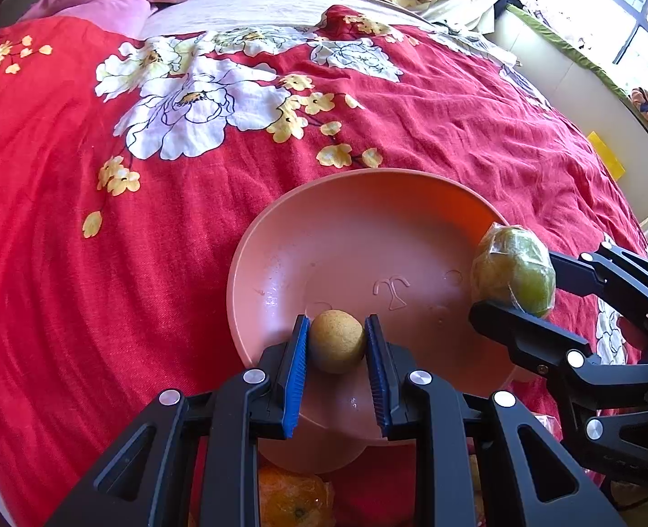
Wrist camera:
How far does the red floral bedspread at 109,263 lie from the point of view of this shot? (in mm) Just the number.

117

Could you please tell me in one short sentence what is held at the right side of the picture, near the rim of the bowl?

It is a round green fruit wrapped in clear plastic.

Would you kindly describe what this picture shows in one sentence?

Black gripper jaws with blue pads are around a small tan ball-like object over a pink bowl on a red floral bedspread, while another black gripper holds a plastic-wrapped green fruit on the right.

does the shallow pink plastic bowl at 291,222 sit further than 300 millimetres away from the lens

No.

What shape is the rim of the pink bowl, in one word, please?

Round

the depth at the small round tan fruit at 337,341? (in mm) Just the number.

105

